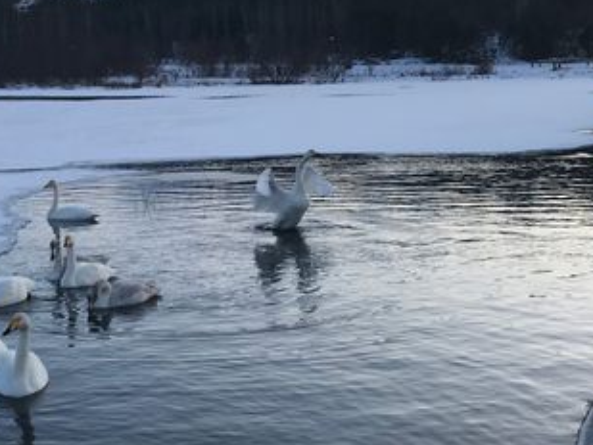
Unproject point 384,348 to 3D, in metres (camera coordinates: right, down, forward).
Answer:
(0.89, 1.28, 10.91)

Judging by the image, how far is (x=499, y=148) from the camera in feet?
107

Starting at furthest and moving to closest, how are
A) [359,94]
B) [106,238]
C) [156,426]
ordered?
[359,94] → [106,238] → [156,426]

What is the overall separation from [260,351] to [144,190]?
47.4 ft

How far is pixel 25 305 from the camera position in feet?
42.8

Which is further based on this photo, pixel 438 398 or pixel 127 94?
pixel 127 94

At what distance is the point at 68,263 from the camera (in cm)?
1375

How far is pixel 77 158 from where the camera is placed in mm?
33358

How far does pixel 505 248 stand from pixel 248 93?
2347 inches

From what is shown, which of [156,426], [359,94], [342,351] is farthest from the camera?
[359,94]

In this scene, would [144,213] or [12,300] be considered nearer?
[12,300]

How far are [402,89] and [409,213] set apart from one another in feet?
186

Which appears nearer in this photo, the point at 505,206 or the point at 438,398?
the point at 438,398

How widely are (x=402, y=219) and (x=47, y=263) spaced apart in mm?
6615

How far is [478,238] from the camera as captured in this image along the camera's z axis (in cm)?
1710

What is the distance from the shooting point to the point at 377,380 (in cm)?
983

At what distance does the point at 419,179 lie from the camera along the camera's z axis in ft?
84.0

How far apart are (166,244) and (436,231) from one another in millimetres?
4490

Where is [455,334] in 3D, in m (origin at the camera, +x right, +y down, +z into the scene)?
(1.67, 1.19, 11.37)

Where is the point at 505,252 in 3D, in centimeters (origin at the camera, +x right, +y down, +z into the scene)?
(306, 44, 1590)

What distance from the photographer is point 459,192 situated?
74.9ft

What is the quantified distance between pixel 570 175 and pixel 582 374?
52.9ft

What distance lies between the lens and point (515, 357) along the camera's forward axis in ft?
34.5
